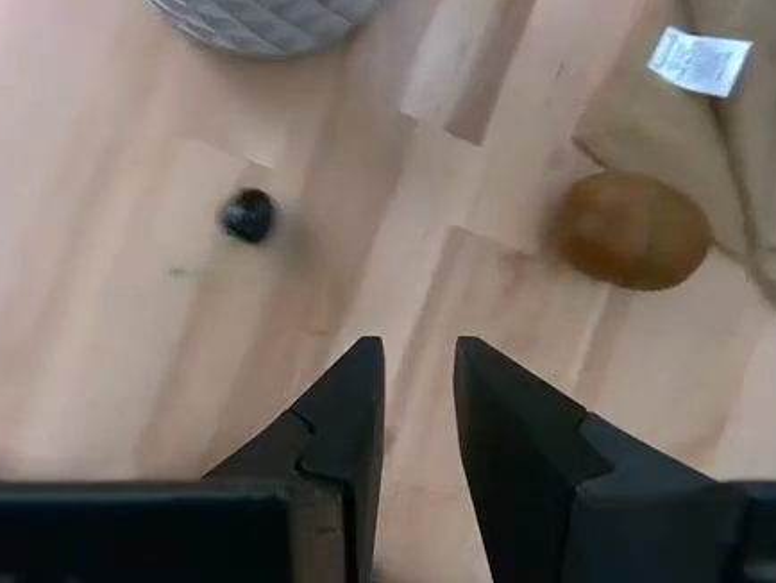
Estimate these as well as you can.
the brown ball at (628, 231) span across	2.6 in
depth of the brown ball at (628, 231)	10.0 in
